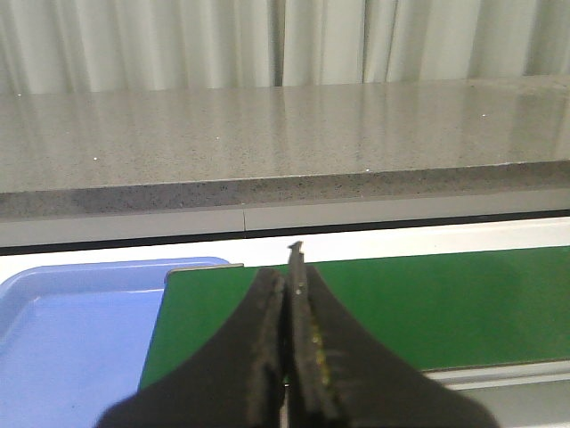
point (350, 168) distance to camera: 23.9 in
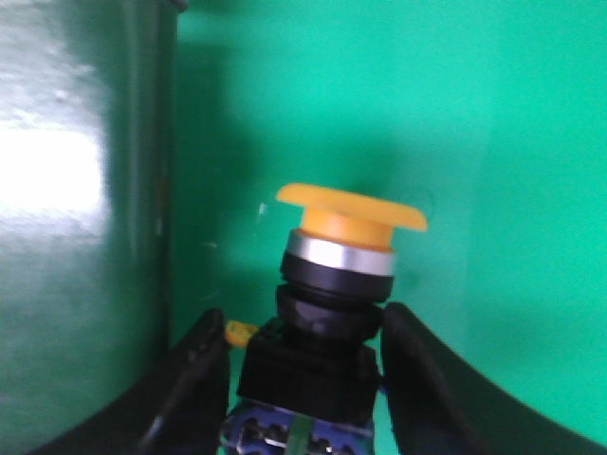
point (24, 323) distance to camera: 3.8 in
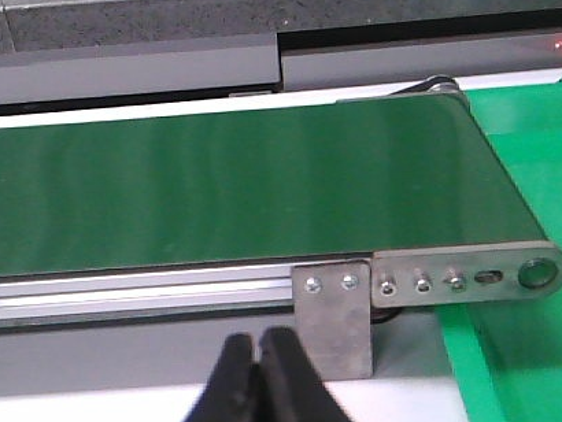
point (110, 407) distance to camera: 12.4 in
